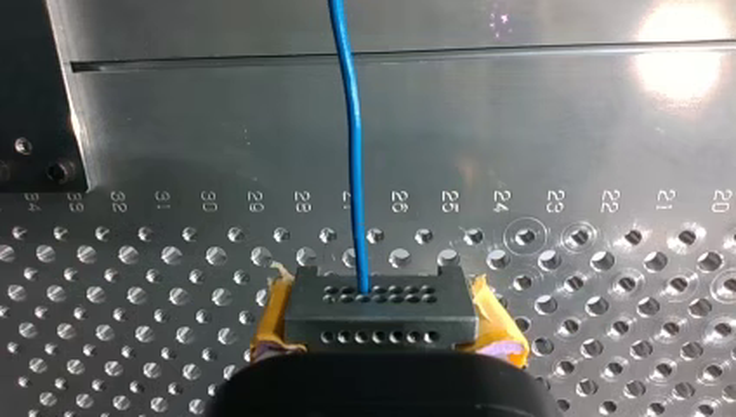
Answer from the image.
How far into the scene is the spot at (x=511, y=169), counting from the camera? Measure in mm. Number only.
201
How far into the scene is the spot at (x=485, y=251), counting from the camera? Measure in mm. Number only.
213
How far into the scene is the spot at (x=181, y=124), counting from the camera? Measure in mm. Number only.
210
